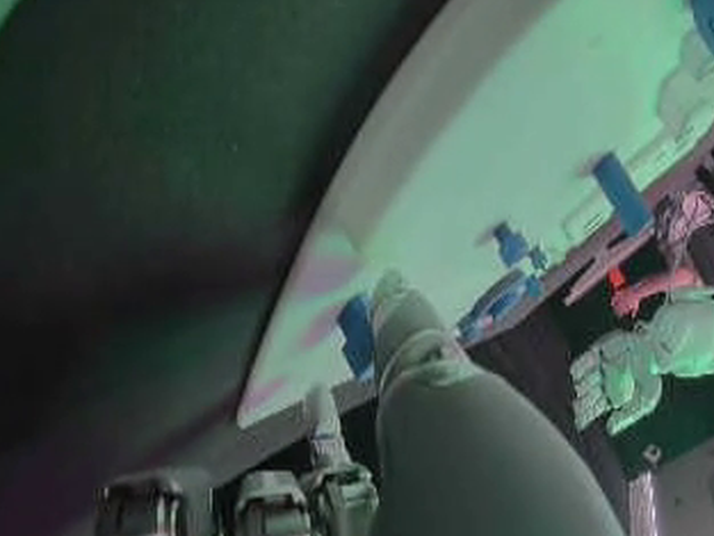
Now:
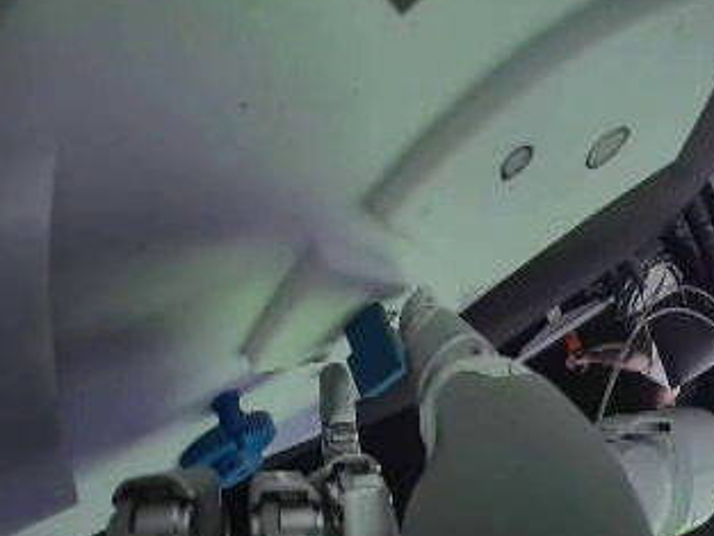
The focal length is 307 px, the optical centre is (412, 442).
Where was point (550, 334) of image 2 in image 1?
[597, 271]
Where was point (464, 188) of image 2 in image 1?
[645, 165]
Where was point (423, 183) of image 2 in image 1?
[641, 164]
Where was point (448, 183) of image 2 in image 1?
[644, 163]
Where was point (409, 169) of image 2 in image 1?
[638, 159]
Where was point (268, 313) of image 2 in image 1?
[584, 201]
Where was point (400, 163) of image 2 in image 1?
[635, 156]
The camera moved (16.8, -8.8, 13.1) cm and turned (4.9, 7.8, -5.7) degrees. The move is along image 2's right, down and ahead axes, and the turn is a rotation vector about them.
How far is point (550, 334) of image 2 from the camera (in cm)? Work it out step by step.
In image 1: (597, 271)
Lens distortion: too large to triangulate
Estimated depth ≈ 143.2 cm
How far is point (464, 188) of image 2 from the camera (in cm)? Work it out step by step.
In image 1: (645, 165)
Lens distortion: too large to triangulate
Estimated depth ≈ 7.8 cm
